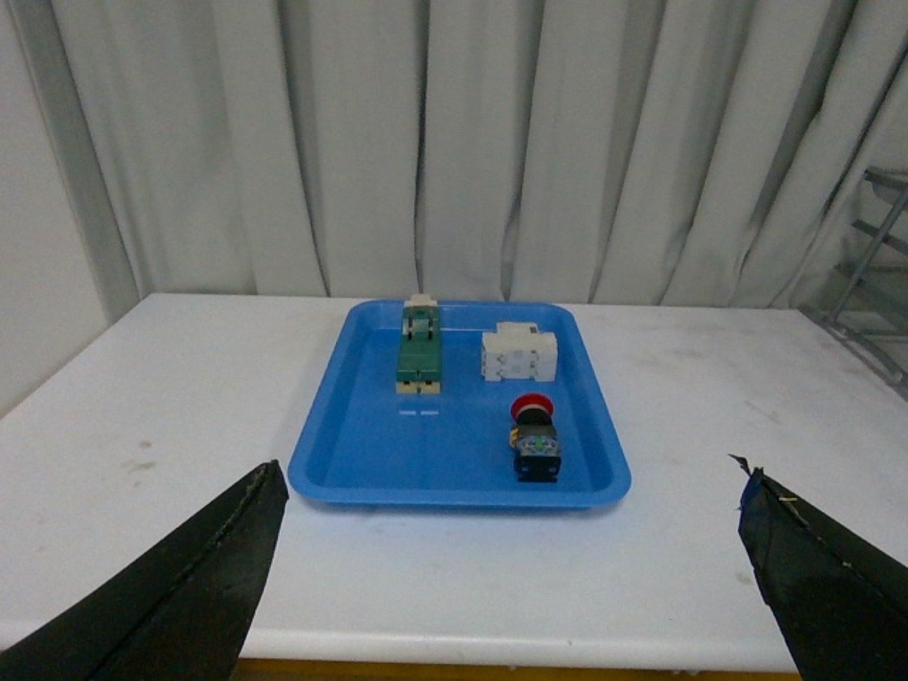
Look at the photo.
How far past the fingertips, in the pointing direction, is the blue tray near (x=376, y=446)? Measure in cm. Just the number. 31.7
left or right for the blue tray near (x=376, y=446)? left
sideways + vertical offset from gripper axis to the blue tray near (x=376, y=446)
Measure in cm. 7.7 left, 25.8 down
